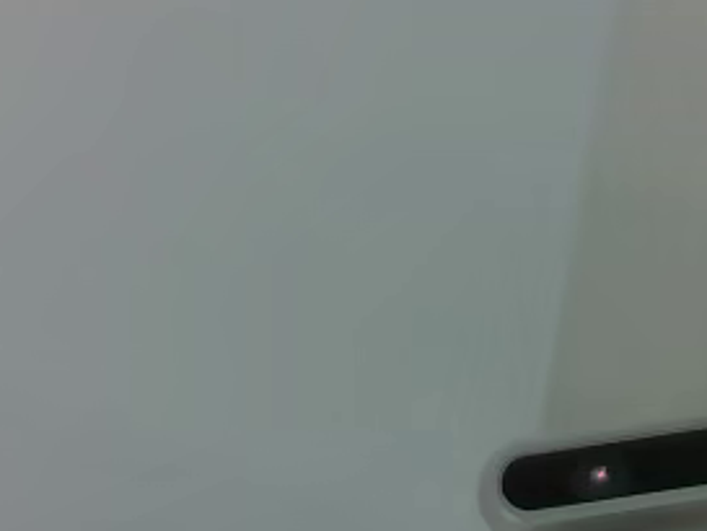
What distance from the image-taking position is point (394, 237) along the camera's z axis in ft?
2.877

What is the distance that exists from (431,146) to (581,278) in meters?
0.435

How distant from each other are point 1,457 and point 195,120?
0.701 ft

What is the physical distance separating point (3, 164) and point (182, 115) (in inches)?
4.01

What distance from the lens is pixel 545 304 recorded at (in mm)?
877

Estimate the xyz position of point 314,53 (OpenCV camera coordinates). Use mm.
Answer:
(-21, -118, 893)

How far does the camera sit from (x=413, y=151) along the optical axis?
88.4cm

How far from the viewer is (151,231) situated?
0.878 m

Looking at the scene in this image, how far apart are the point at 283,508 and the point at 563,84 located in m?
0.283

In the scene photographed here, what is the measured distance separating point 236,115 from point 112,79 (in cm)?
7.2

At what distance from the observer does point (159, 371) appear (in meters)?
0.865

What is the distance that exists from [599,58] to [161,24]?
0.245 m

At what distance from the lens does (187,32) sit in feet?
2.939

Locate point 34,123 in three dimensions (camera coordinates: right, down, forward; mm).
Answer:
(-176, -78, 890)

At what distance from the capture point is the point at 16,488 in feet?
2.805

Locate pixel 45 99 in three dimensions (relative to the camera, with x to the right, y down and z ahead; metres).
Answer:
(-0.170, -0.091, 0.892)

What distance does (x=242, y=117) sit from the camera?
0.888 metres

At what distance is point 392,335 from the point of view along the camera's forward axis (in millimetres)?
868
